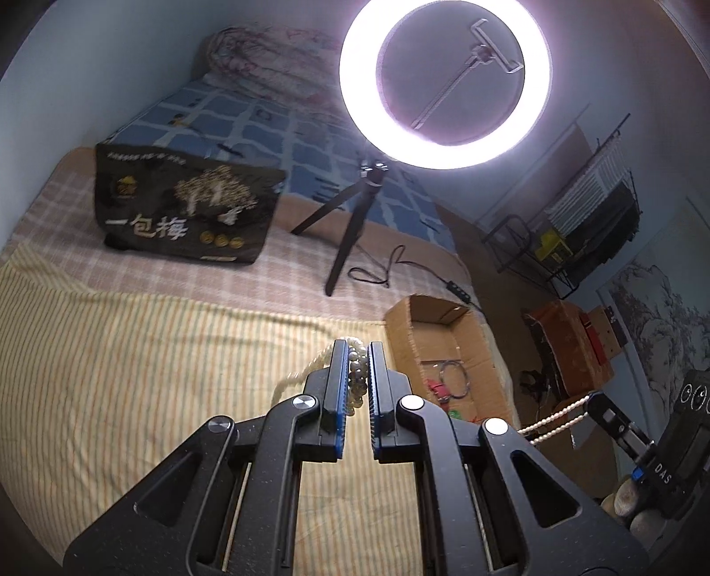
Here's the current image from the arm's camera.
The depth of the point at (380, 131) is 0.27 m.
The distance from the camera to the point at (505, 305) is 1.58 m.
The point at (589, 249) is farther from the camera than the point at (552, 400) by 0.48 m.
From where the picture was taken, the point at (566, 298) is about 2.66 m away.
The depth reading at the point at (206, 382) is 0.24 m.
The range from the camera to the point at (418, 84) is 0.24 m.
